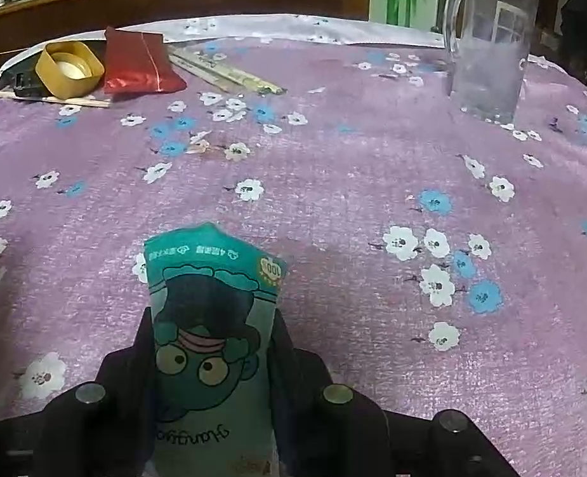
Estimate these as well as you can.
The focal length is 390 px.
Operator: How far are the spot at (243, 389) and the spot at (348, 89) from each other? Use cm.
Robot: That's roughly 35.9 cm.
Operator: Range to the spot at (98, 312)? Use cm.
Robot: 18.0 cm from the camera.
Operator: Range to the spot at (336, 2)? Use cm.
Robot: About 66.6 cm.
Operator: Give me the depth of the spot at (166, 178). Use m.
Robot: Roughly 0.262 m.
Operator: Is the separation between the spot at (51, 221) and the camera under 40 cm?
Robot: yes
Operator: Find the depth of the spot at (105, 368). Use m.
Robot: Roughly 0.084 m from the viewpoint.
